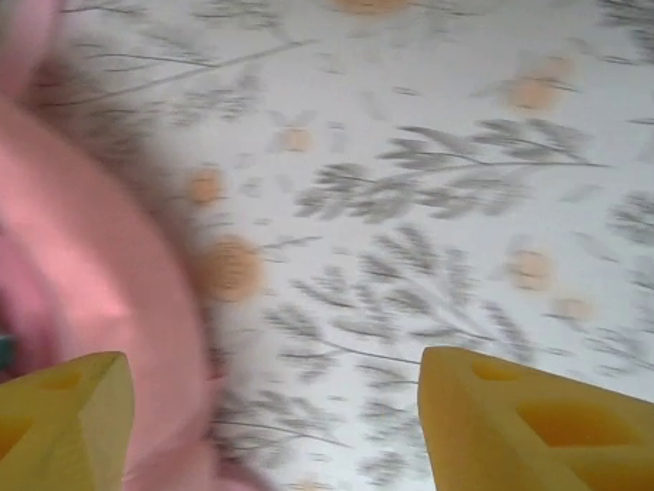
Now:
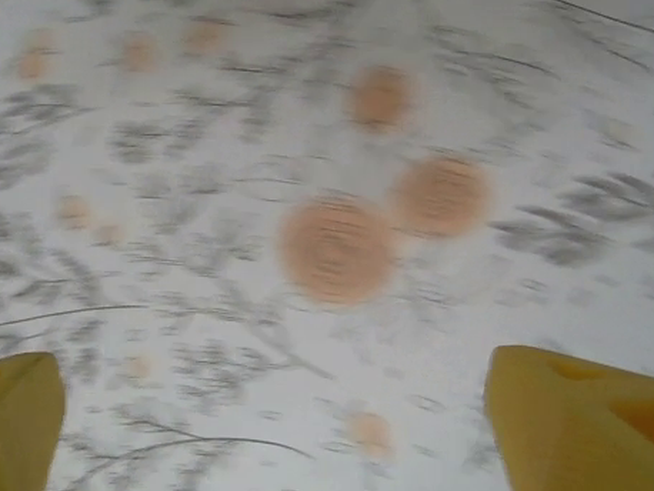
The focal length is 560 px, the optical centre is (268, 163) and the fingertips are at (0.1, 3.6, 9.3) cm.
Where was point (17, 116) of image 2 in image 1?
[491, 145]
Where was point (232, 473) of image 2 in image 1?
out of view
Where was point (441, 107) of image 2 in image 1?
out of view
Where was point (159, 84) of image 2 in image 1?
out of view
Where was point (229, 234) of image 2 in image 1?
out of view
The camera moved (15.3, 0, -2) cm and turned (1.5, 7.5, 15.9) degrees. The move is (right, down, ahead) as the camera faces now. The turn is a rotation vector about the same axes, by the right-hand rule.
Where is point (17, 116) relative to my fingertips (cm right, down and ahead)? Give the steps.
Same point in image 1: (491, 145)
Lens distortion: small
Without the rotation = (491, 145) rotated by (-1.5, -7.5, -15.9) degrees = (400, 112)
Shift in x = 400 - 17 = 383 px
Pixels from centre = 400 - 268 = 132 px
Depth = (focal length × move right - pixels from centre × move ahead) / shift = (560 × 15.3 - 132 × (-2)) / 383 = (8568 - (-264)) / 383 = 8832 / 383 = 23.1 cm
Right of the camera = (x - centre x) × depth / focal length = (17 - 268) × 23.1 / 560 = -10.4 cm
Down from the camera = (y - centre y) × depth / focal length = (116 - 163) × 23.1 / 560 = -1.9 cm
From the fingertips = (right, down, depth) - fingertips = (-10.4, -1.9, 23.1) - (0.1, 3.6, 9.3) = (-10.5, -5.5, 13.8) cm
Between the fingers? no
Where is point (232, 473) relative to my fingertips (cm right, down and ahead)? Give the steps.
Same point in image 1: out of view, so can't triangulate
Depth ≈ 21.6 cm
Right of the camera = (x - centre x) × depth / focal length = (232 - 268) × 21.6 / 560 = -1.4 cm
Down from the camera = (y - centre y) × depth / focal length = (473 - 163) × 21.6 / 560 = 12.0 cm
From the fingertips = (right, down, depth) - fingertips = (-1.4, 12.0, 21.6) - (0.1, 3.6, 9.3) = (-1.5, 8.4, 12.3) cm
Between the fingers? no
